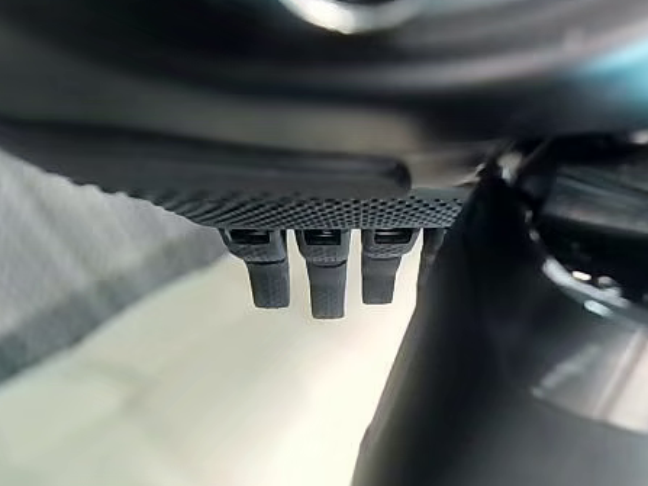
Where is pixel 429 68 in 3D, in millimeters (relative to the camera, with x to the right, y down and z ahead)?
(12, -19, 49)

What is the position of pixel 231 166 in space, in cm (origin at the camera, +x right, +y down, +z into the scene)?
(-1.3, -1.1, 6.6)

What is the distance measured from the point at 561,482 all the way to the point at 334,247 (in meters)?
0.094

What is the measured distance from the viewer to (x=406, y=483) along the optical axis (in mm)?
70

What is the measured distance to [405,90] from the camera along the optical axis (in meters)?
0.052

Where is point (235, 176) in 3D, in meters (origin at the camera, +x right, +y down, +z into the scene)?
(-0.013, -0.010, 0.068)

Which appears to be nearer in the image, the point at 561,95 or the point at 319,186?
the point at 561,95

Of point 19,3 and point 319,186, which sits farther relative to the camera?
point 319,186

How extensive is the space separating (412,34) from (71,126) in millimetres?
46

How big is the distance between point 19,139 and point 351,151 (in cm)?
4.6

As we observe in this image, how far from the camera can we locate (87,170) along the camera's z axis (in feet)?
0.230

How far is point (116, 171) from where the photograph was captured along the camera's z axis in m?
0.070

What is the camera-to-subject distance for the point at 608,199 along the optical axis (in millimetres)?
58

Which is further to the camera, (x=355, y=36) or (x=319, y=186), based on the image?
(x=319, y=186)

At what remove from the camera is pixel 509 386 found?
57mm

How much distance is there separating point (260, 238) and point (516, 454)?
9.0cm

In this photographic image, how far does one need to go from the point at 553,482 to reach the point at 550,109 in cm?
5.1

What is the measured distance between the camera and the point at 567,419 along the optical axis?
5.5 cm

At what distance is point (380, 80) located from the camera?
0.167 feet

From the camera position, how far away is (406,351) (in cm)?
7.6
